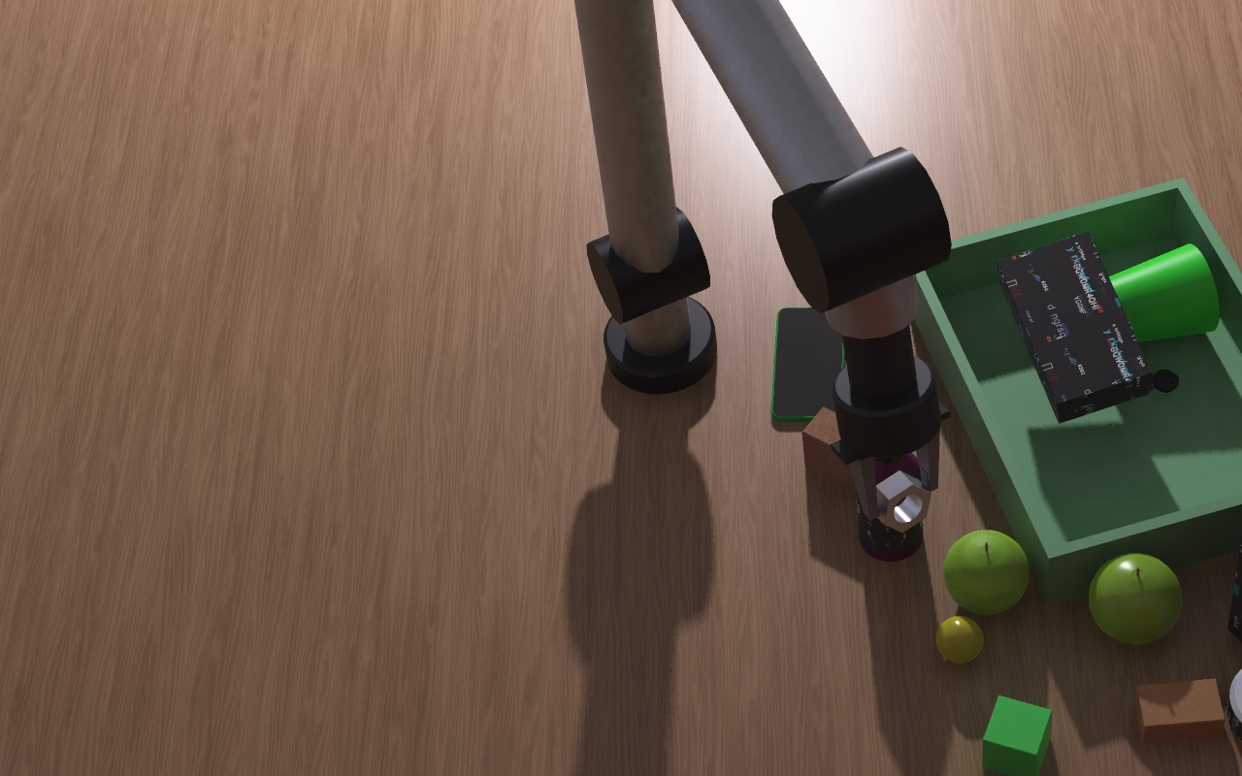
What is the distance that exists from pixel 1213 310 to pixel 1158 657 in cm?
37.5

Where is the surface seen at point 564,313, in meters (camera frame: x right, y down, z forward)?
(-0.060, -0.079, 2.420)

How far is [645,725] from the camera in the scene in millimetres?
2087

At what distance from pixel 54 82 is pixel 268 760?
1.026 metres

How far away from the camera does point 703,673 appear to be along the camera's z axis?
2114mm

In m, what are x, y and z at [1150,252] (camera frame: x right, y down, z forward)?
(0.551, -0.141, 2.374)

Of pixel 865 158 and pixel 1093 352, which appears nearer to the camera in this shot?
pixel 865 158

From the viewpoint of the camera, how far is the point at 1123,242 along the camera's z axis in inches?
93.45

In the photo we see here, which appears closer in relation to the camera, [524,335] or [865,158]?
[865,158]

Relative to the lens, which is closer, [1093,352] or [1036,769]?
[1036,769]

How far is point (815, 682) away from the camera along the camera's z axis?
2094 mm

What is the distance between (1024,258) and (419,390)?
0.634 metres

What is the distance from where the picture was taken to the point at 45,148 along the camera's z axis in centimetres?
268.0

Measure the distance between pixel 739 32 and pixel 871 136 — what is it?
927 mm

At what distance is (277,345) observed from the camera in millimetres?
2438

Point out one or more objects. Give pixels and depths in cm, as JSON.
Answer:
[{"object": "ball", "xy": [960, 639], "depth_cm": 205.9}, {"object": "key", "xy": [1164, 380], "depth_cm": 226.1}]

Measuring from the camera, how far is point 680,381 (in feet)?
7.609

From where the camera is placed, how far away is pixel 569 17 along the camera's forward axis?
2.720 metres
